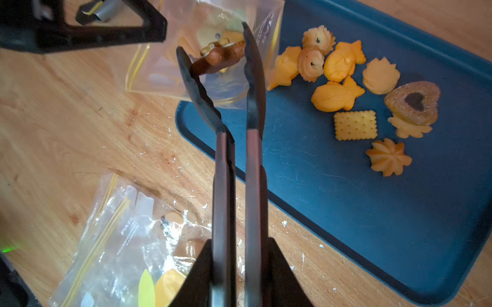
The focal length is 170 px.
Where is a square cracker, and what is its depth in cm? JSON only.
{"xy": [354, 124], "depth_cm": 21.4}
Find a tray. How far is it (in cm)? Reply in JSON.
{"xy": [409, 224], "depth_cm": 20.3}
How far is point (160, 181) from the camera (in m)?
0.253
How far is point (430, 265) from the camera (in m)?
0.196
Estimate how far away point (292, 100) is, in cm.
23.6
